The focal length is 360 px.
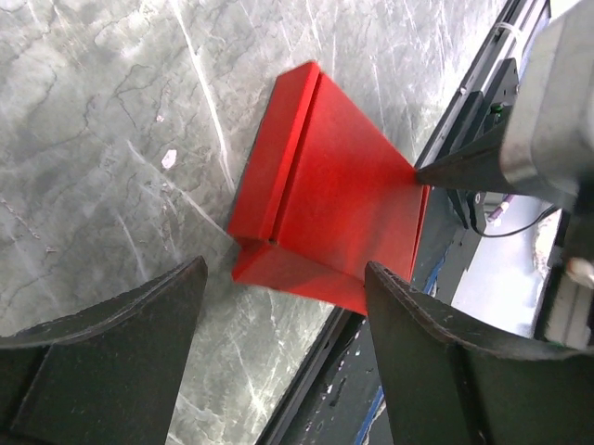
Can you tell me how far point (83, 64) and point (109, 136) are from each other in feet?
0.077

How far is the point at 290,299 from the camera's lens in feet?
0.642

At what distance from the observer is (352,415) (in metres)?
0.249

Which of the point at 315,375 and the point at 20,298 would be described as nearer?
the point at 20,298

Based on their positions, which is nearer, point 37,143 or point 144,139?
point 37,143

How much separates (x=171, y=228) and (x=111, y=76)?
58mm

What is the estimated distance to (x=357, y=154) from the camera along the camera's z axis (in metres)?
0.183

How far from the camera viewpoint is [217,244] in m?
0.159

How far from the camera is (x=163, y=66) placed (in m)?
0.134

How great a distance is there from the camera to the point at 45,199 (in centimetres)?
11.2

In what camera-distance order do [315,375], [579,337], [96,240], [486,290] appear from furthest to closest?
[486,290] → [315,375] → [96,240] → [579,337]

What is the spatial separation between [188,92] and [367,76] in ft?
0.409

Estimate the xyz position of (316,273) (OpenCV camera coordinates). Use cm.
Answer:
(0.9, 2.3, 17.0)

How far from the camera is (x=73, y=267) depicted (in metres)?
0.120

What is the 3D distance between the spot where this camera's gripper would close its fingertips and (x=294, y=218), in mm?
21

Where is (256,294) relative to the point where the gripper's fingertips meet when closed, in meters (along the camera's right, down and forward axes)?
(-0.013, 0.016, 0.029)

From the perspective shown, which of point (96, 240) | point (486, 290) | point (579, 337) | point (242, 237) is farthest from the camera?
point (486, 290)

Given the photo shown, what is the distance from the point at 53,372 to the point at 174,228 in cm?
8.7

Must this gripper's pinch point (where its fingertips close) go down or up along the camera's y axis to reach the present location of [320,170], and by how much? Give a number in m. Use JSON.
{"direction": "up", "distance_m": 0.042}

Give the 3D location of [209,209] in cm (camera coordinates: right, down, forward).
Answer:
(-3.7, -0.6, 15.4)

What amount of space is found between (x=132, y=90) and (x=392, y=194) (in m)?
0.143

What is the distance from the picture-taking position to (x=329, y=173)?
16.6 cm

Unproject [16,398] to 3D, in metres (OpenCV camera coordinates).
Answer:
(-0.044, 0.027, 0.056)

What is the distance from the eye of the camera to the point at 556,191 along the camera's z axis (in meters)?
0.066

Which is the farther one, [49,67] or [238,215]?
[238,215]

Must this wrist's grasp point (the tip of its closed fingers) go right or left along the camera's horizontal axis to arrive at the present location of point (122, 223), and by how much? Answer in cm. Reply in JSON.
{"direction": "left", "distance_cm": 5.6}

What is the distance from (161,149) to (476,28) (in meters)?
0.336
